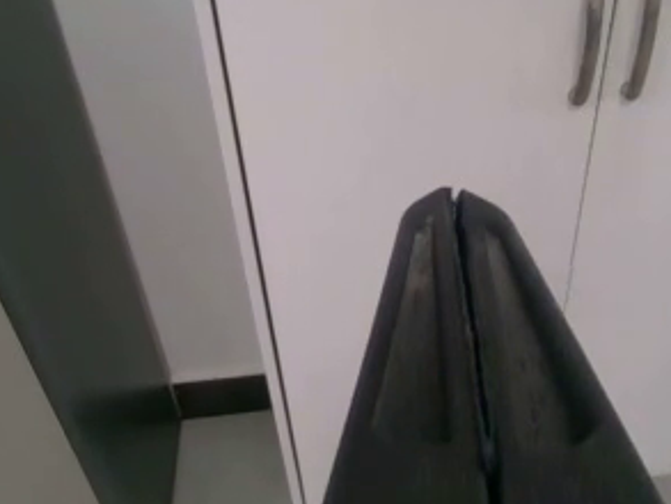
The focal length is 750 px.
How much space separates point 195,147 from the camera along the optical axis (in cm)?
78.9

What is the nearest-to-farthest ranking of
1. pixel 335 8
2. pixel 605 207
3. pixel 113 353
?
pixel 335 8, pixel 605 207, pixel 113 353

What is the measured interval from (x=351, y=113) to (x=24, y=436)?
1.342 feet

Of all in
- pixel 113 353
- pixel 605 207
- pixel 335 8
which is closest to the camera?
pixel 335 8

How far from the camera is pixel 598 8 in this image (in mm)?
432

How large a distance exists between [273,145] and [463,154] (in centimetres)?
12.7

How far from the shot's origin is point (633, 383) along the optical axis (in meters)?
0.664

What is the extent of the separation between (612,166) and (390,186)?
15.9 cm

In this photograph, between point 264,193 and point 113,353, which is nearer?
point 264,193

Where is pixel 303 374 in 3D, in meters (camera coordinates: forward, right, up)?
(0.630, -0.025, -0.103)

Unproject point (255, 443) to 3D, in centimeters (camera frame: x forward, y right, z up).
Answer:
(100.5, -10.4, -25.6)

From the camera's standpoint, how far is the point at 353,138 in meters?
0.486

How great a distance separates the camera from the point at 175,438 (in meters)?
1.006

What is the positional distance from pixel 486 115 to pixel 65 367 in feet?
1.360

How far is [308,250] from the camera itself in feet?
1.787

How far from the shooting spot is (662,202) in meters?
0.535

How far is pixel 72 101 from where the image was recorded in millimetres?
721

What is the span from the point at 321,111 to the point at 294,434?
0.327m

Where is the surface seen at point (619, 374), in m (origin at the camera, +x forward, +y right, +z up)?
(0.653, 0.258, -0.111)

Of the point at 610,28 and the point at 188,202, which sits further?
the point at 188,202

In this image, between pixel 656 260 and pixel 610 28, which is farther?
pixel 656 260

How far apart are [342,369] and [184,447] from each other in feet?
1.528

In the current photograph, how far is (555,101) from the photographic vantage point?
478mm
